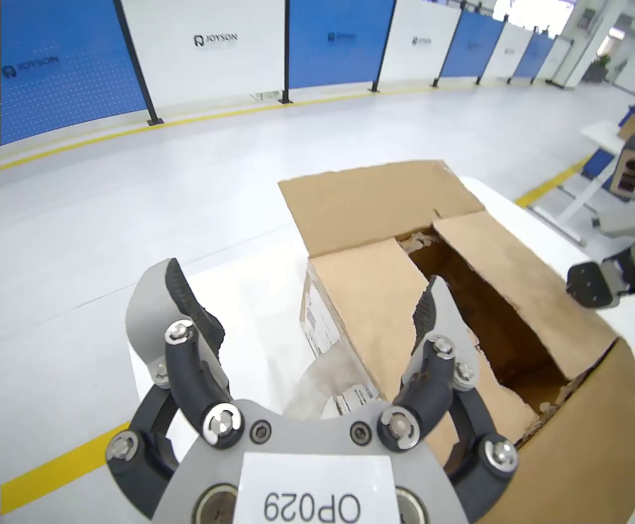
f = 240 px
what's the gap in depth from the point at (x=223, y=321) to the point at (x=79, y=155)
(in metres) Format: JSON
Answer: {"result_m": 1.43}
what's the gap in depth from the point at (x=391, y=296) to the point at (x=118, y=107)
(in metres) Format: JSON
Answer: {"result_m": 1.74}
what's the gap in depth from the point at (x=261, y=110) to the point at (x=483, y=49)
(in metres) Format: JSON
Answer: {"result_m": 0.92}
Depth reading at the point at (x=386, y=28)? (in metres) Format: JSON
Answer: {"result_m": 2.62}
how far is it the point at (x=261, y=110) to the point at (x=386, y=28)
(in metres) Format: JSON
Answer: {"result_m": 1.83}
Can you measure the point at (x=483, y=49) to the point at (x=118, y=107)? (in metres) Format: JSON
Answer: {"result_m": 5.15}
